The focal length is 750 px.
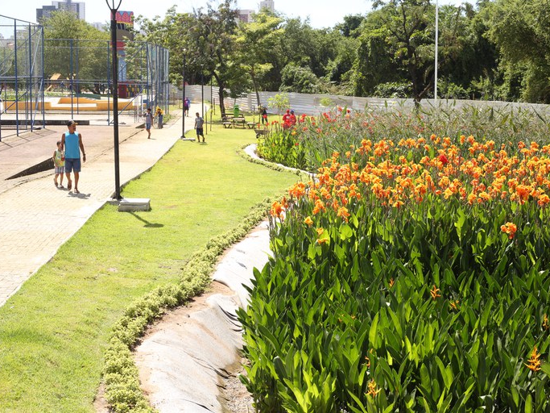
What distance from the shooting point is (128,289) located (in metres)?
7.68

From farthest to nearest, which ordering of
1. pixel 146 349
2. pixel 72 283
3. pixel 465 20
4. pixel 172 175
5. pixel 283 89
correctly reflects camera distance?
pixel 283 89, pixel 465 20, pixel 172 175, pixel 72 283, pixel 146 349

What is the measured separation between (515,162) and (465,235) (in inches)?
115

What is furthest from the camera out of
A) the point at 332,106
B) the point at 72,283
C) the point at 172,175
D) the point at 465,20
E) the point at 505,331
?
the point at 465,20

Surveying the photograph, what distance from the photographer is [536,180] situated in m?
7.76

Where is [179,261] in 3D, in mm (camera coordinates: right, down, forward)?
(-1158, 667, 9067)

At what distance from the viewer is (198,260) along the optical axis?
8970 millimetres

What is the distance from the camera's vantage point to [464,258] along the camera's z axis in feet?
21.3

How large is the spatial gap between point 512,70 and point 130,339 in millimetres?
36376

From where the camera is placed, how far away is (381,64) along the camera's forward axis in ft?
149

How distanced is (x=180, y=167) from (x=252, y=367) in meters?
14.0

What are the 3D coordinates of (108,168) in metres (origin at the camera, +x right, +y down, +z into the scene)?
(-3.96, -0.91, 17.87)

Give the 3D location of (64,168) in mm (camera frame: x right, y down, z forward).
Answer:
(-3919, -713, 14028)

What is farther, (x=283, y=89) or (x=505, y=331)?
(x=283, y=89)

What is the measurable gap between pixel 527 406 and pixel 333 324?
1.50 metres

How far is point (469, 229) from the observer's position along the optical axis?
682cm

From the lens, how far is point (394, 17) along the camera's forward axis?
4168 centimetres

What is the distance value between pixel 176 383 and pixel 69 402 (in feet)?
2.79

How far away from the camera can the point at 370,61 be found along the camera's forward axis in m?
45.8

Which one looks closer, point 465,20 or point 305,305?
point 305,305

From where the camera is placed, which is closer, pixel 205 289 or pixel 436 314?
pixel 436 314

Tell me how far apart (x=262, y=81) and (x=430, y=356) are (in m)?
60.2

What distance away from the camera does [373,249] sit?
6.92m
